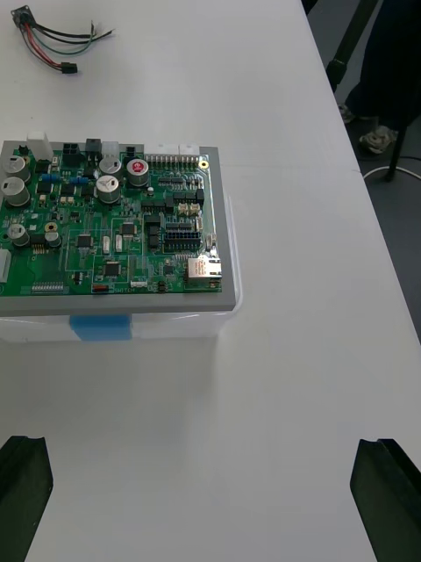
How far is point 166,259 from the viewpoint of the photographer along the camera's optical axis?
267 millimetres

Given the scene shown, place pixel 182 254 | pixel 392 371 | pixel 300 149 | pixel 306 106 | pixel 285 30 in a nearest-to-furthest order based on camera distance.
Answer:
pixel 182 254, pixel 392 371, pixel 300 149, pixel 306 106, pixel 285 30

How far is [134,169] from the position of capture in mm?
283

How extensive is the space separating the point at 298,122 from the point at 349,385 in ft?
1.394

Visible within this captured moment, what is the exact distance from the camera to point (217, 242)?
0.276m

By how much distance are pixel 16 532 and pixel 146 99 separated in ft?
1.957

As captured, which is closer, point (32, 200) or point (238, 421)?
point (32, 200)

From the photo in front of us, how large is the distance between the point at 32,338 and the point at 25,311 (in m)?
0.127

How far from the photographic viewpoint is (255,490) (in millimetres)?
329

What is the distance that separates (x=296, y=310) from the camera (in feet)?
1.365

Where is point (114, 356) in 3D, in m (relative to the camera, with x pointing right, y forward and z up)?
(-0.098, 0.372, -0.081)

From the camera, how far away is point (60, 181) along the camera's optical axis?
0.287 metres

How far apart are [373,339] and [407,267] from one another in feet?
4.042

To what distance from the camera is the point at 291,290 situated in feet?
1.401

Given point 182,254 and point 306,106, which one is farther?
point 306,106

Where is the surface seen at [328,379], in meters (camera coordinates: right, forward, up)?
(0.137, 0.382, -0.109)

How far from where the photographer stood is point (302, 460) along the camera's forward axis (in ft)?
1.125

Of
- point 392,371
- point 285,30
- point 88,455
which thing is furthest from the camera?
point 285,30

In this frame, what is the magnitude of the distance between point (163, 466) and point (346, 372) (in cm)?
22.0

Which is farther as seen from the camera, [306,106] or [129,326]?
[306,106]

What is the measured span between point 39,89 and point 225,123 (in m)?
0.302

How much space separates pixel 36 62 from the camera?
0.570 metres

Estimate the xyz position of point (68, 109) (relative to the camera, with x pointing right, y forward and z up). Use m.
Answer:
(-0.212, 0.529, 0.267)
